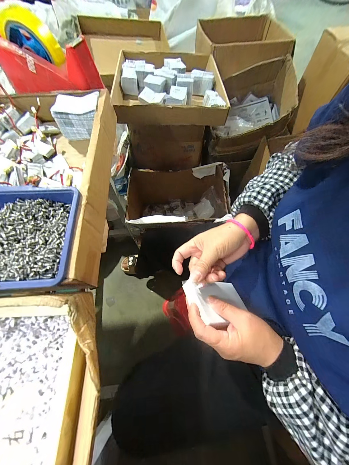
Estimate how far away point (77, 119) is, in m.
0.31
